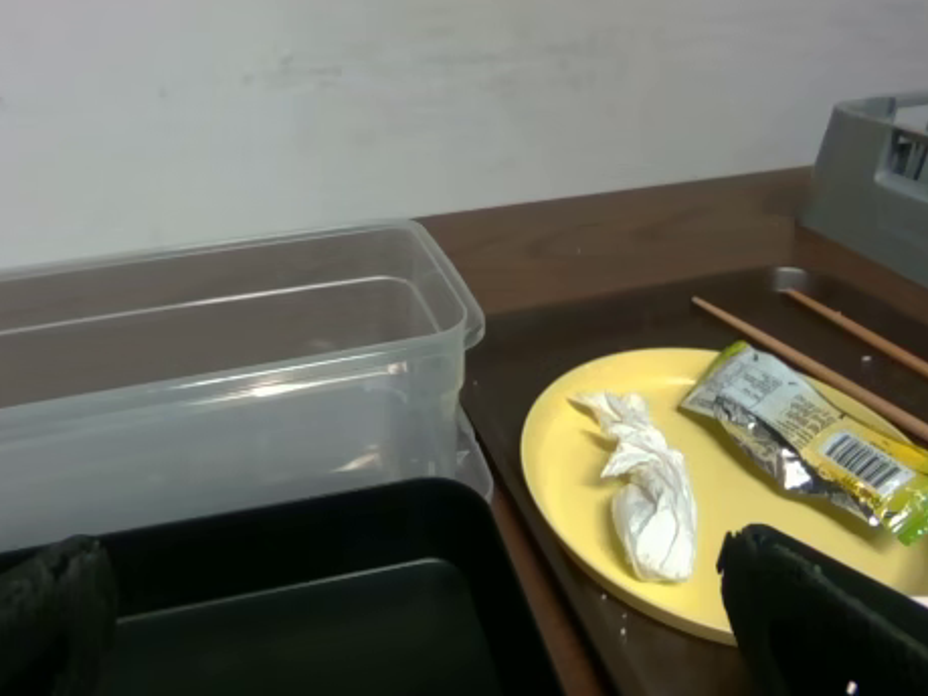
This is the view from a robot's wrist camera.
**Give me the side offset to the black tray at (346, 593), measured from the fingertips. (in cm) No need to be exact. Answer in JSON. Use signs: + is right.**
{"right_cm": -3}

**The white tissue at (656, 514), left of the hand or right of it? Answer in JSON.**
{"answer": "right"}

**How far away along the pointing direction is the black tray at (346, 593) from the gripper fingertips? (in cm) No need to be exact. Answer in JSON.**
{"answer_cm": 13}

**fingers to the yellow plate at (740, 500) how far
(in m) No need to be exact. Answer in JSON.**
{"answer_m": 0.26}

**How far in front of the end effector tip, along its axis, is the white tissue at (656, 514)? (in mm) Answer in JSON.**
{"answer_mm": 140}

